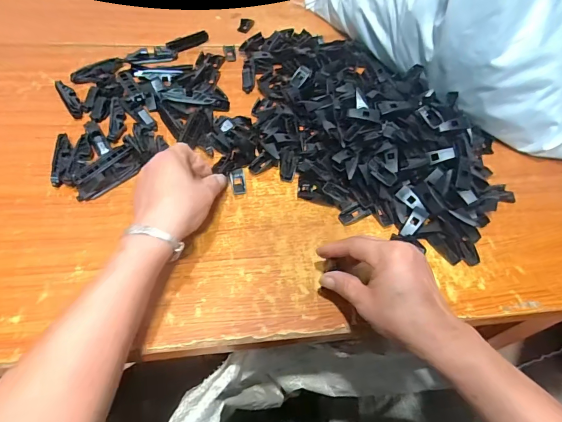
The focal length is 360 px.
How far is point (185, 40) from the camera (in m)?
0.600
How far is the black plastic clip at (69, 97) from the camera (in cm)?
50.5
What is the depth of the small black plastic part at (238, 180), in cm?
45.0
